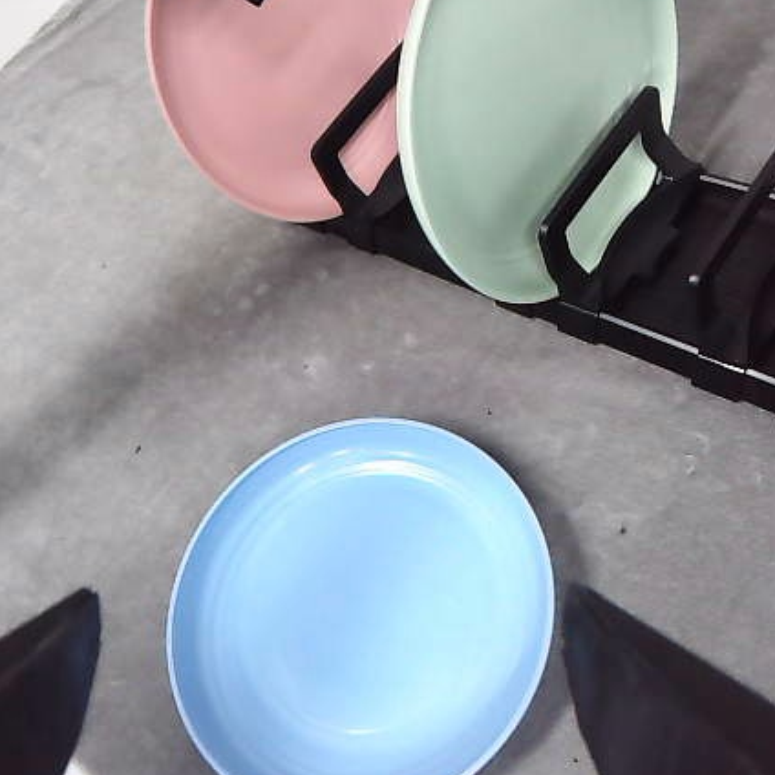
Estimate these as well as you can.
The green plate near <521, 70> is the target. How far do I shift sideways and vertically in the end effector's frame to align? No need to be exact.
Go 10 centimetres right and 8 centimetres up.

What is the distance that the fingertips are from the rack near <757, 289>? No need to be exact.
Distance is 36 centimetres.

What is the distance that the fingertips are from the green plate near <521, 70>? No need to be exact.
Distance is 37 centimetres.

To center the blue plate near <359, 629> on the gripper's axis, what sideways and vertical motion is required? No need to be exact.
You'd move 1 centimetre right and 18 centimetres down.

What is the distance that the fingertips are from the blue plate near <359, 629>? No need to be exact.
Distance is 30 centimetres.

